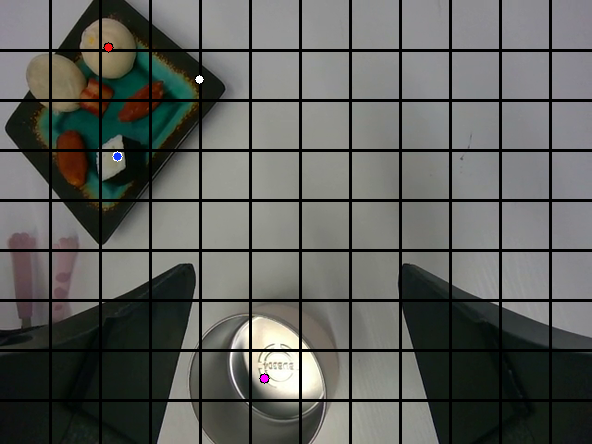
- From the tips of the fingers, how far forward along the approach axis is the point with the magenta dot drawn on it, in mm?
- ~27 millimetres
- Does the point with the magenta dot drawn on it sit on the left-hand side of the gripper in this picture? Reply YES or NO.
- YES
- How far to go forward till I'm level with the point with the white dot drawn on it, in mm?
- ~260 millimetres
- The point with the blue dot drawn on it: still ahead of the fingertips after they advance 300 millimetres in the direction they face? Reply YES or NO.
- NO
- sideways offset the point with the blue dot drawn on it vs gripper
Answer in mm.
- 178 millimetres to the left
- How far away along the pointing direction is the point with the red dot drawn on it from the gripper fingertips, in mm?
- ~293 millimetres
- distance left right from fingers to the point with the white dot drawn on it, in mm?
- 97 millimetres to the left
